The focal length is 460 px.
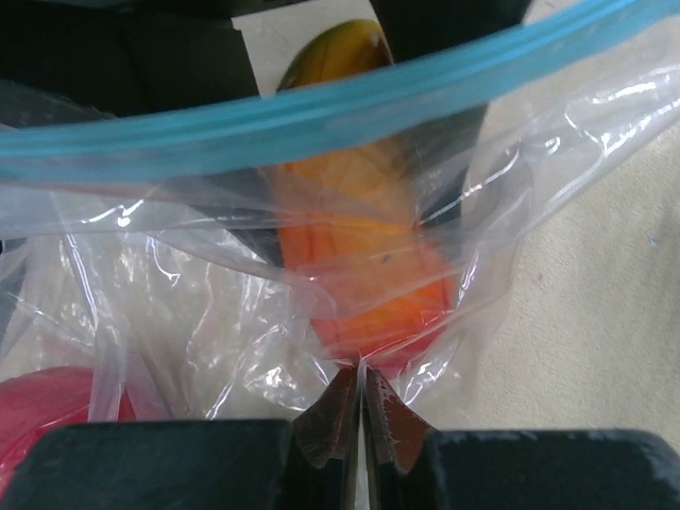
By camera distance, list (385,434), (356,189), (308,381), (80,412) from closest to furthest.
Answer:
(385,434), (356,189), (80,412), (308,381)

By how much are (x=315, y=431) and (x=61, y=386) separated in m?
0.120

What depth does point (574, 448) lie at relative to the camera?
32 mm

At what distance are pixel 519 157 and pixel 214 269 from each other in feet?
0.435

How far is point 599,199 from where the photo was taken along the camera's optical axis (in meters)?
0.170

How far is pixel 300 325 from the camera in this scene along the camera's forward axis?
0.189m

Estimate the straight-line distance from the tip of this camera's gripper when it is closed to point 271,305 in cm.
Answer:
5.9

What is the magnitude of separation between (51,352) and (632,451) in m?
0.225

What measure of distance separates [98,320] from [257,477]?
0.191 metres

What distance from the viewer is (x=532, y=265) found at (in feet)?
0.571

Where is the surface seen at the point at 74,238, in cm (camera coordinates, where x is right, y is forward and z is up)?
(-10.9, 19.7, 0.7)

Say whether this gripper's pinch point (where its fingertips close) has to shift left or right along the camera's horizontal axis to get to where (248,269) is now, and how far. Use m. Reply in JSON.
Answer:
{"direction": "left", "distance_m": 0.044}

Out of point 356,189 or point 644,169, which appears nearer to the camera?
point 356,189

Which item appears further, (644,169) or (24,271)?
(24,271)

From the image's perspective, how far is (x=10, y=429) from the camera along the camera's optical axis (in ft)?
0.478

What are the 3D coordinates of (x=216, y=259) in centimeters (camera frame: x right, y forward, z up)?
(-5.0, 19.1, -0.2)

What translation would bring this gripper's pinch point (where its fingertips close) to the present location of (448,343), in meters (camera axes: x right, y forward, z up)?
(0.036, 0.032, 0.003)

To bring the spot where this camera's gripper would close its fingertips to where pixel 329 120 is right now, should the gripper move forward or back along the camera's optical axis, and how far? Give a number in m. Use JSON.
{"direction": "back", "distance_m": 0.047}

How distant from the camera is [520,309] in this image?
0.175m

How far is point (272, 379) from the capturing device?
0.625ft

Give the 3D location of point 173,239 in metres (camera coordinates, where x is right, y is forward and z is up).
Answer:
(-0.067, 0.192, 0.006)

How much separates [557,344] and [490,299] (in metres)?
0.031

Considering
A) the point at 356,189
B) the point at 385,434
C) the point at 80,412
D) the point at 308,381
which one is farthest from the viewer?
the point at 308,381

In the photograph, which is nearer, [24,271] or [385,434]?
[385,434]

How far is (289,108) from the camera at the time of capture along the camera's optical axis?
3.76 inches

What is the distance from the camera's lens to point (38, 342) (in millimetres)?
204

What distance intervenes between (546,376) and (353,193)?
0.364 feet
